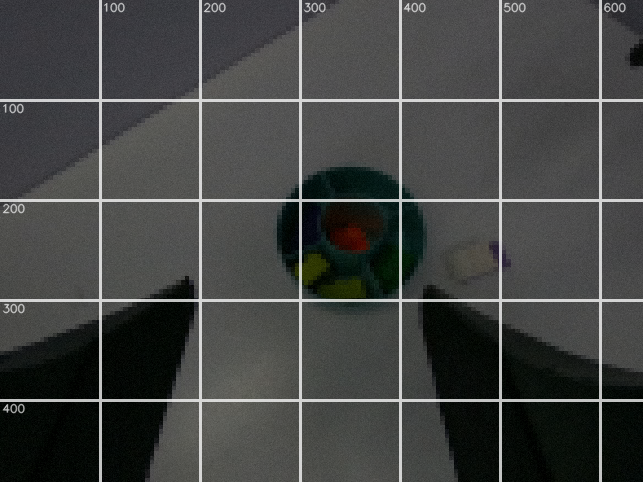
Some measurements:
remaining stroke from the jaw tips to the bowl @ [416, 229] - 19.4 cm
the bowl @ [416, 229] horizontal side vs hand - Right
